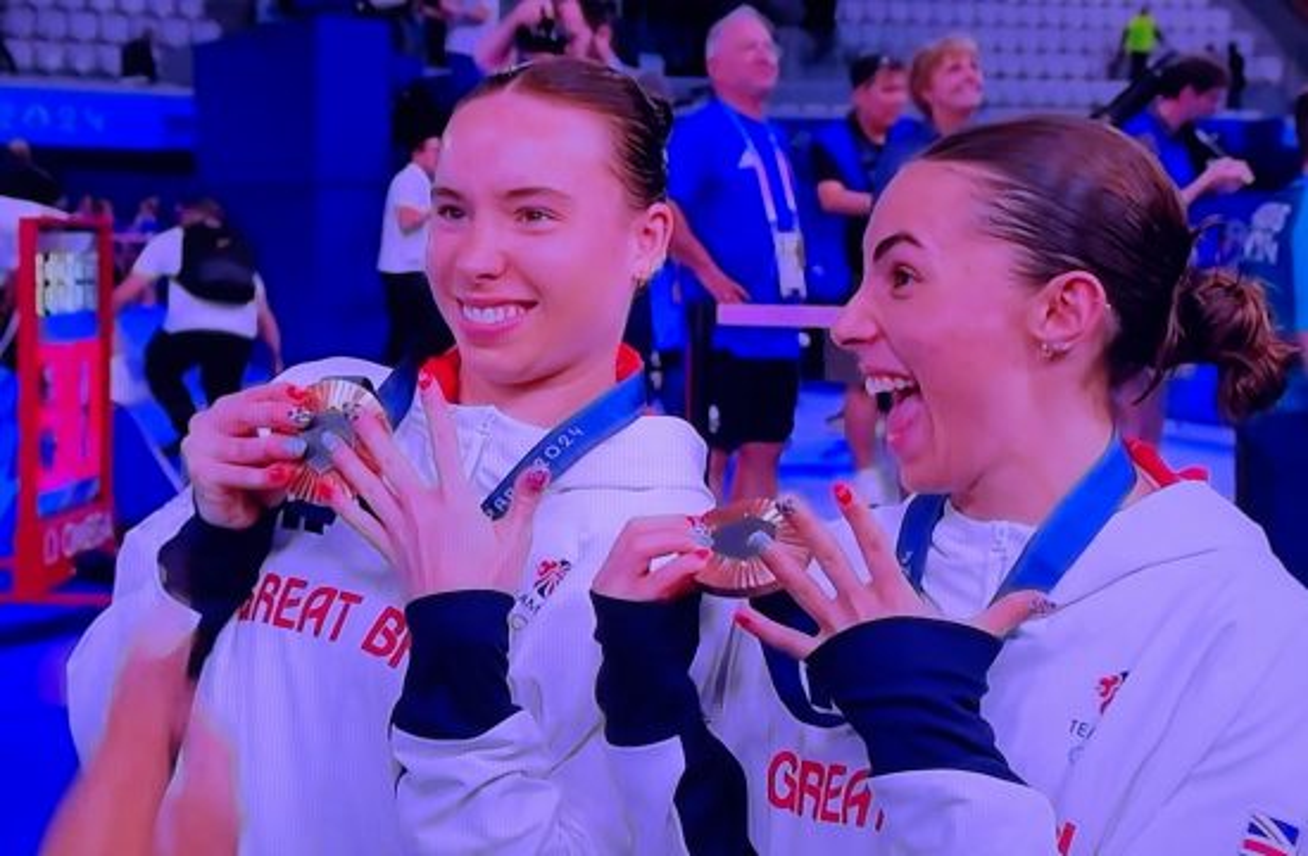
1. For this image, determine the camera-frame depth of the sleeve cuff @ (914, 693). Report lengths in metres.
~1.5 meters
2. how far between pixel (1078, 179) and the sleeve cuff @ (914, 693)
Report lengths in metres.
~0.4 meters
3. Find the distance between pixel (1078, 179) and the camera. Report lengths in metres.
~1.7 meters
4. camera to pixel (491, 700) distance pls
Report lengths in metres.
~1.6 meters
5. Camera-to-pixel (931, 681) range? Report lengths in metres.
~1.5 meters
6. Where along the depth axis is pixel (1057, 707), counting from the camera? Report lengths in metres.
~1.6 meters
